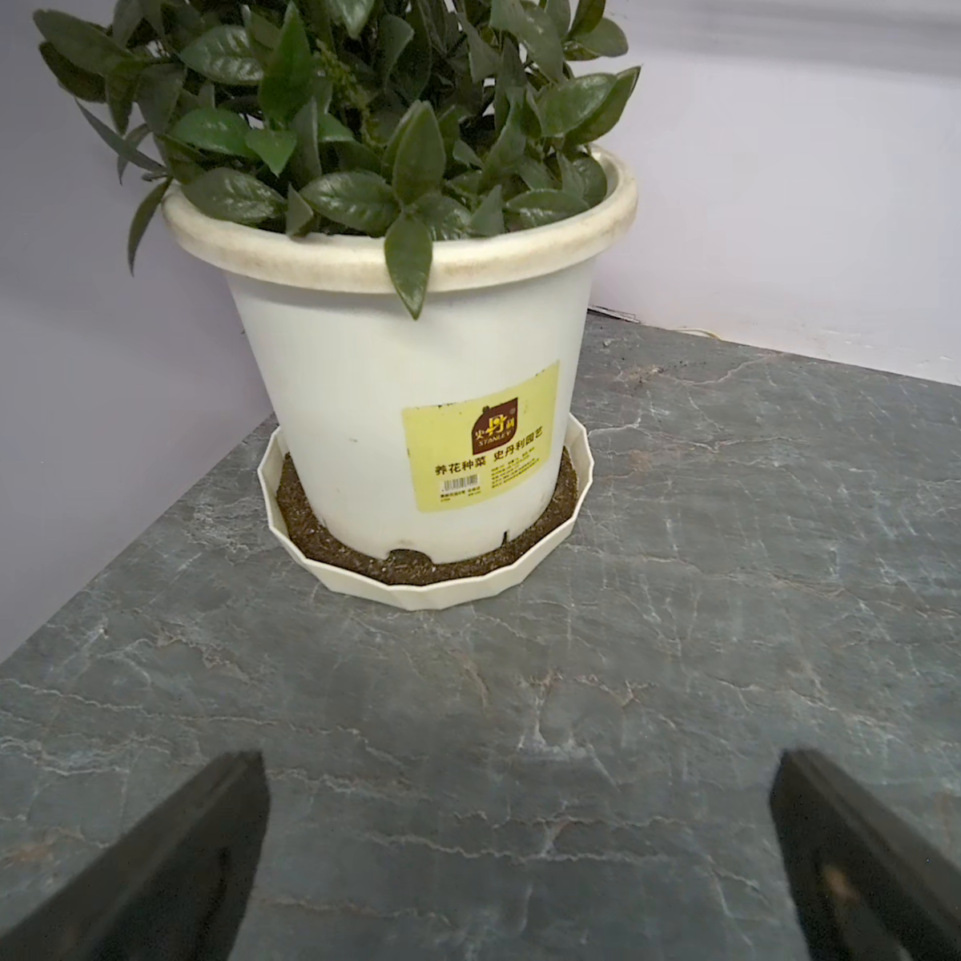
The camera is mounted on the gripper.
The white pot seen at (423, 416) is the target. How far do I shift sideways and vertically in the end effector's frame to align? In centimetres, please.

2.8 centimetres to the left / 2.1 centimetres up

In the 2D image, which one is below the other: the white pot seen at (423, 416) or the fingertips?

the fingertips

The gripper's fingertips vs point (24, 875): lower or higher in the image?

higher

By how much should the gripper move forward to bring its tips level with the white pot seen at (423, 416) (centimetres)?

approx. 11.0 centimetres

